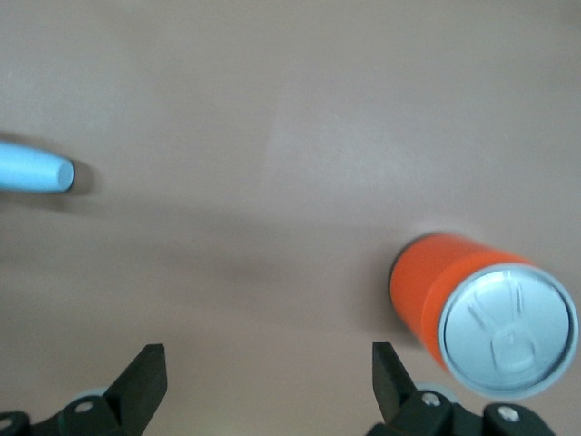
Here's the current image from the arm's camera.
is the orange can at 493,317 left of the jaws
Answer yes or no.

No.

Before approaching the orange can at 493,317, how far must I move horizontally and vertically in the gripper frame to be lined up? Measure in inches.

It's 10.0in right and 3.4in down.

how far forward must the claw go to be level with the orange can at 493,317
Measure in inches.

Something like 9.6in.

